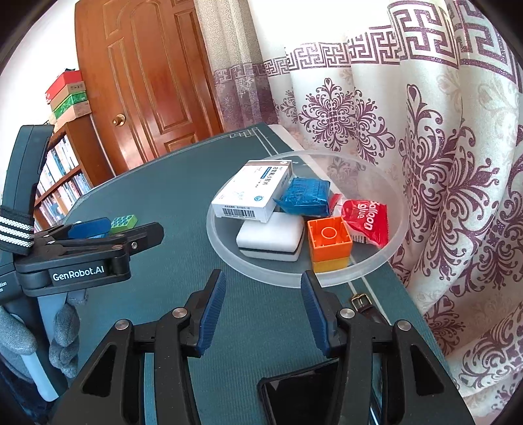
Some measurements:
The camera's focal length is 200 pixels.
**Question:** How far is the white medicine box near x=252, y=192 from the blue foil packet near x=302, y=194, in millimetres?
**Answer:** 52 mm

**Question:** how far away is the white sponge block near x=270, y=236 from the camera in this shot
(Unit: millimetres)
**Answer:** 186 mm

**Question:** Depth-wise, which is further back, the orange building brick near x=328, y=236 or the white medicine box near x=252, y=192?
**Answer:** The white medicine box

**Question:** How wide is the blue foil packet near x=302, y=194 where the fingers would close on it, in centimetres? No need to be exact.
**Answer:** 5 cm

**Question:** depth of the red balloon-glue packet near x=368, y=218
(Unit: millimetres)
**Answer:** 177 mm

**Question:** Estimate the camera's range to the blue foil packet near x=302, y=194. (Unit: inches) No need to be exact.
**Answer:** 8 in

